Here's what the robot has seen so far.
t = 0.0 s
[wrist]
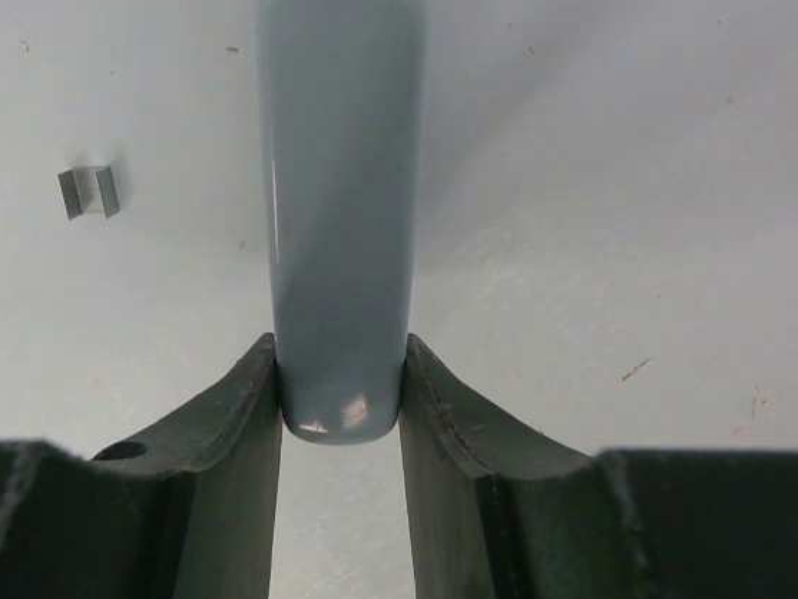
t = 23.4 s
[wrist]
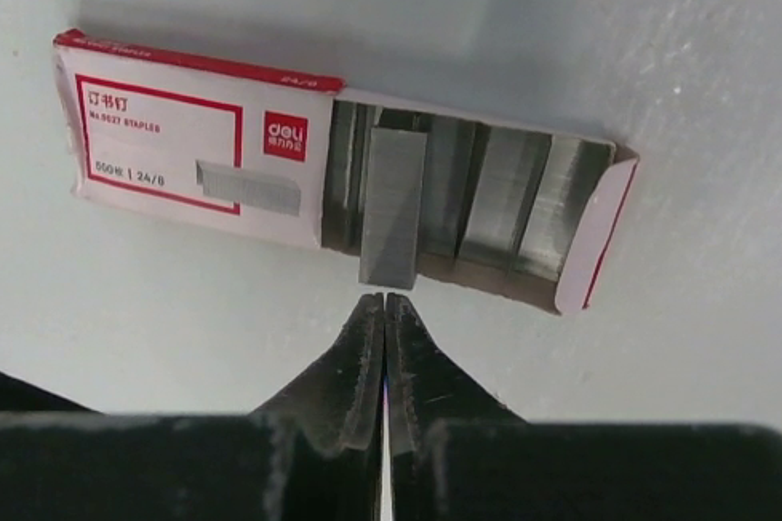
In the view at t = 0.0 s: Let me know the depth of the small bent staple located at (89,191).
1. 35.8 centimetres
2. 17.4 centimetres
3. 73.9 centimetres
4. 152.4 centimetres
2.

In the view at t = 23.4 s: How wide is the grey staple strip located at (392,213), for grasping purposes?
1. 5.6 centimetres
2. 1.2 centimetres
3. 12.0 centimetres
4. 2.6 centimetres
2.

